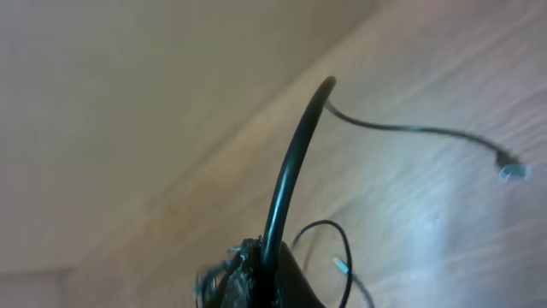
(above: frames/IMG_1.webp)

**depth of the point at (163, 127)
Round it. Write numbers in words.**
Fifty-one centimetres

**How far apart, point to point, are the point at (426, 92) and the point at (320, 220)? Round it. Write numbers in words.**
Twenty-six centimetres

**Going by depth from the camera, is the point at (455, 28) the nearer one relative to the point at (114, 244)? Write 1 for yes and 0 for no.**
1

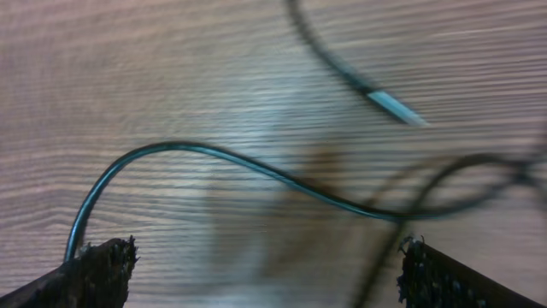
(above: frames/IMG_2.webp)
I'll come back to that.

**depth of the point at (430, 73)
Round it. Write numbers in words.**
Fourteen centimetres

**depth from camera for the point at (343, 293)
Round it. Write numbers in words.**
Fourteen centimetres

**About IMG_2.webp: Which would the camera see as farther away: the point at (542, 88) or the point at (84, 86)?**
The point at (84, 86)

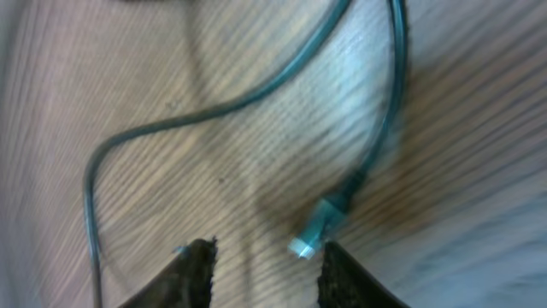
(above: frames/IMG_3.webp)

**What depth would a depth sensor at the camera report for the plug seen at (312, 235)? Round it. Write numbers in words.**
Eleven centimetres

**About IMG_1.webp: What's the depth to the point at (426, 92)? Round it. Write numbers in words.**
Forty-one centimetres

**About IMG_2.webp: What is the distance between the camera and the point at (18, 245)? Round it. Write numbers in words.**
Sixteen centimetres

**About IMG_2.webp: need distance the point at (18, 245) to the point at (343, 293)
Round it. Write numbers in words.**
Nineteen centimetres

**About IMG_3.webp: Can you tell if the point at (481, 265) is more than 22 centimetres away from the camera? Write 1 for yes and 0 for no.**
0

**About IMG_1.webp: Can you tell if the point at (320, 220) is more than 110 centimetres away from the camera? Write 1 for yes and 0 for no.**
0

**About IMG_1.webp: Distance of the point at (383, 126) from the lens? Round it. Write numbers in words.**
Forty-four centimetres

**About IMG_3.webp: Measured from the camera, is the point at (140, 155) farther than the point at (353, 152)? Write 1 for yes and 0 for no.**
1

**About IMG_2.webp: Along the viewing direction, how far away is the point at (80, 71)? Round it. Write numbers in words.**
Sixteen centimetres

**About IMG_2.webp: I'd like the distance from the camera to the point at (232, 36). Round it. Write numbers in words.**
Fifteen centimetres

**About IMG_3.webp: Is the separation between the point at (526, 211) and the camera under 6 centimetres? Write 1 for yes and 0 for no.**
0

